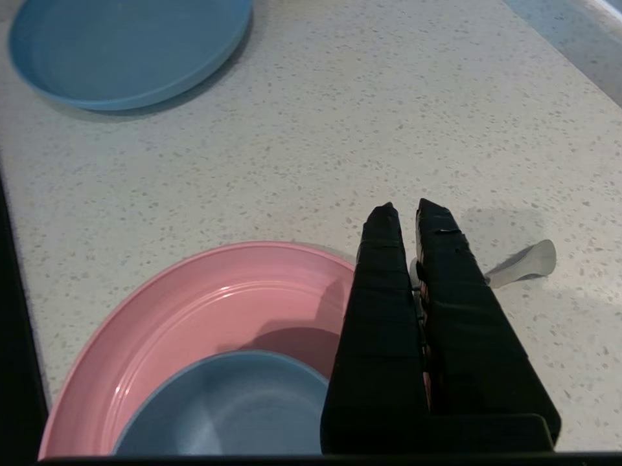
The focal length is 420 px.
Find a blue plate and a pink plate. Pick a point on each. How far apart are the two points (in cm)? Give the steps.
Blue plate: pixel (126, 52), depth: about 35.9 cm
Pink plate: pixel (210, 298), depth: about 25.3 cm
Offset across the image: about 22.6 cm
Depth offset = 35.9 - 25.3 = 10.6 cm
Distance = sqrt(offset across the image^2 + depth offset^2) = sqrt(22.6^2 + 10.6^2) = 25.0 cm
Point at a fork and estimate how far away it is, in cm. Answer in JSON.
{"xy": [523, 263], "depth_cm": 25.7}
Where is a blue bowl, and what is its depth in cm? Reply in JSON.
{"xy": [230, 408], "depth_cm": 22.4}
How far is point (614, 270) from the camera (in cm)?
25.5
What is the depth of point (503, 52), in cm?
34.2
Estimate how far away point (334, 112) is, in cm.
32.6
